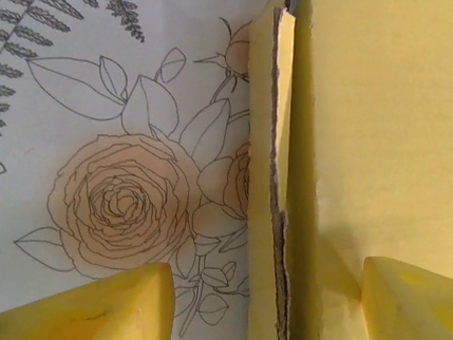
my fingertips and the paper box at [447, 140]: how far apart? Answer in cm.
The separation between the fingertips and the paper box at [447, 140] measures 5.6 centimeters.
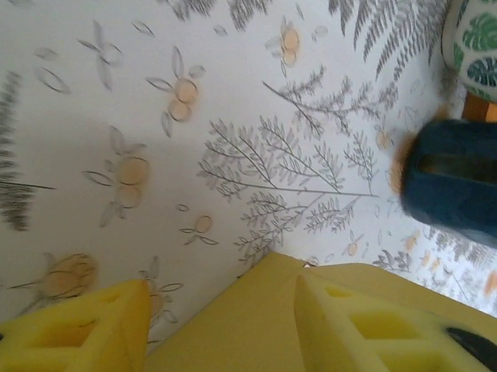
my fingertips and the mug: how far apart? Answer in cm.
The separation between the fingertips and the mug measures 20.3 centimeters.
